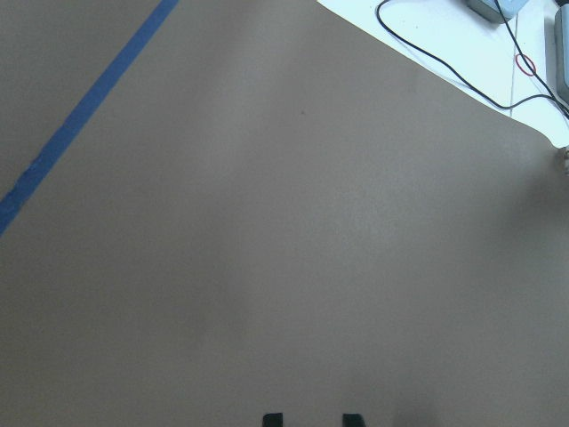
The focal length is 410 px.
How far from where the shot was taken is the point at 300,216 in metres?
0.27

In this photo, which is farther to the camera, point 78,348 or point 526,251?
point 526,251

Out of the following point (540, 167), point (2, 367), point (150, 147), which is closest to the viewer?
point (2, 367)

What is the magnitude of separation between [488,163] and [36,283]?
345 mm

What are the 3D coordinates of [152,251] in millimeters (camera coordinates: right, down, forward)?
(-72, 19, 226)

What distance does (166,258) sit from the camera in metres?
0.23

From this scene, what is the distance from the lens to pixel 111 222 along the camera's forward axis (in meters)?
0.22

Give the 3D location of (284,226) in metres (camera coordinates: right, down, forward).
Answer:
(0.000, 0.007, 0.262)

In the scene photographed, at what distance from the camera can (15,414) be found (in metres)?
0.18

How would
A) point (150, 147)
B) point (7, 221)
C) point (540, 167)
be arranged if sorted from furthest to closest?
point (540, 167) → point (150, 147) → point (7, 221)

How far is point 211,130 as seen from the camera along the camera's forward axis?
0.880ft

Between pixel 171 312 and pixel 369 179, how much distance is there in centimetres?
16.7

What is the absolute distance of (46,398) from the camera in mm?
184

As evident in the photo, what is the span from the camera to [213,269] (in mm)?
235

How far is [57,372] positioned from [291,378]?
0.12 meters

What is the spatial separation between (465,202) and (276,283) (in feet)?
0.58

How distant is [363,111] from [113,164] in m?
0.19

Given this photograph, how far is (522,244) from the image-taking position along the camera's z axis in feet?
1.10

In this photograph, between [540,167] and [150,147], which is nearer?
[150,147]

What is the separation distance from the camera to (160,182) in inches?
9.55

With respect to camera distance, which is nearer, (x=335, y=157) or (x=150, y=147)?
(x=150, y=147)

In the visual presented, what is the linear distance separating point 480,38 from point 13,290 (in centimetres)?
67.7

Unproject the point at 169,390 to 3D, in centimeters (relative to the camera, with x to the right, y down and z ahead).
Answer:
(-5.7, 8.6, 20.3)
